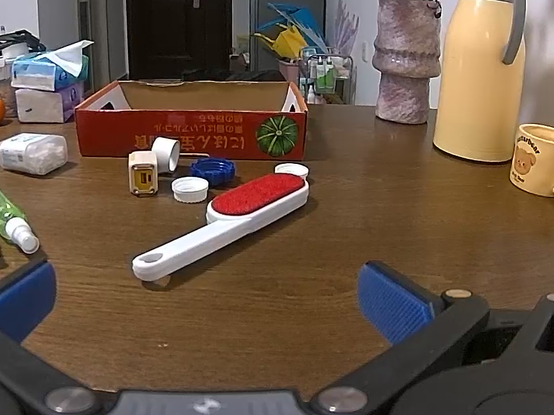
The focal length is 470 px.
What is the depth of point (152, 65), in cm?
519.4
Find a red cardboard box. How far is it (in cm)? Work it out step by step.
Location: (192, 129)
Edges: (75, 119), (307, 121)
Span in pixels = √((307 − 75)² + (121 − 119)²) = 232 px
Physical span ≈ 32.7 cm
Distance = focal length × physical span / span in pixels = 470 × 32.7 / 232 = 66.2 cm
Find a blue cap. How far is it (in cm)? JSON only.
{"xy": [212, 169], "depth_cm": 59.1}
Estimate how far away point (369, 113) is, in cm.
89.9
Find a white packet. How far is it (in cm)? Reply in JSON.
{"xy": [33, 152], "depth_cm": 58.3}
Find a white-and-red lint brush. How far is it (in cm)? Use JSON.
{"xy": [226, 225], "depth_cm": 42.2}
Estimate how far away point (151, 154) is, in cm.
55.6
